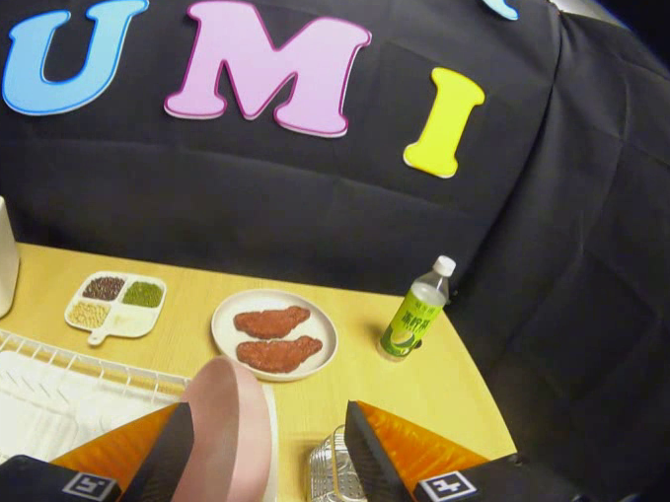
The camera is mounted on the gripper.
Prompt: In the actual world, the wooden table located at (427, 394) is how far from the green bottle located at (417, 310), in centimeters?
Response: approx. 16.8 centimeters

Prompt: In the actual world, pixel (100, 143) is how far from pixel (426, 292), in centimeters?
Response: approx. 64.8 centimeters

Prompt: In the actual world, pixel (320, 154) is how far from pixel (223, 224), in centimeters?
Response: approx. 25.6 centimeters

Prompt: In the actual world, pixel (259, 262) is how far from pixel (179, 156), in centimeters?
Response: approx. 31.9 centimeters

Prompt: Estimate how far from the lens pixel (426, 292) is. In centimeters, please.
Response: approx. 46.3 centimeters

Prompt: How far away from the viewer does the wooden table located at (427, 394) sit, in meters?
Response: approx. 0.470 meters

